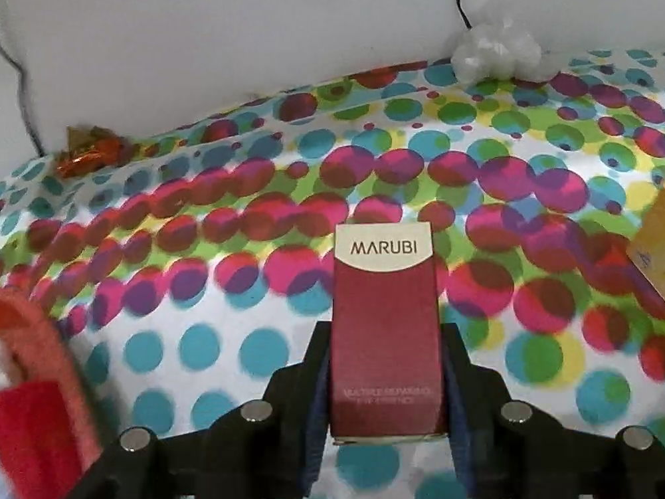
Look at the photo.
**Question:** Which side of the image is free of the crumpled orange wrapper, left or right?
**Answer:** Right.

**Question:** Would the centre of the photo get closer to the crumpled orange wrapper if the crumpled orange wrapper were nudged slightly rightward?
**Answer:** Yes.

